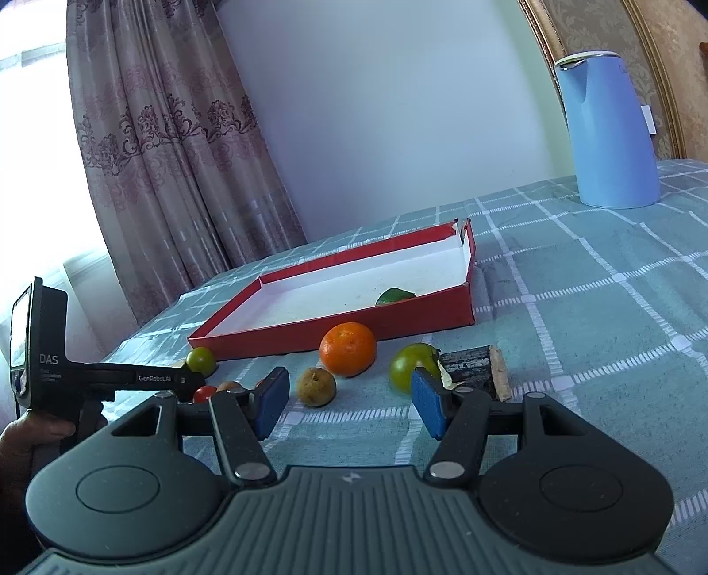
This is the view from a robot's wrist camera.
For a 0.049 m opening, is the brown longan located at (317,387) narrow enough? Yes.
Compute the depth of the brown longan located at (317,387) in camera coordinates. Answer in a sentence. The brown longan located at (317,387) is at a depth of 0.220 m.
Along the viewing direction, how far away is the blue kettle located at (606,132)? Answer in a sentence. Along the camera's viewing axis, the blue kettle located at (606,132) is 0.313 m out.
